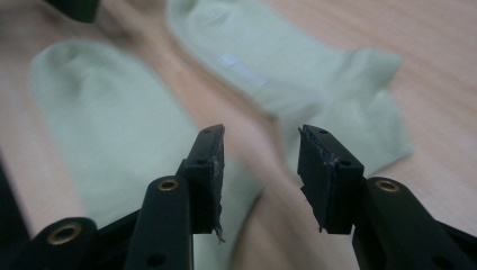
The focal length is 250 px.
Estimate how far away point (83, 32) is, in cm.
20.4
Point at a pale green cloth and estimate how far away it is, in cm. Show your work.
Location: (315, 83)
Edges: (188, 51), (408, 138)
Apparent span = √((408 − 188)² + (138 − 51)²) = 237 px
True span ≈ 15.9 cm
Depth = focal length × true span / apparent span = 250 × 15.9 / 237 = 16.8 cm
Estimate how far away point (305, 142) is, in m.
0.095
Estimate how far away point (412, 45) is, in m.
0.173
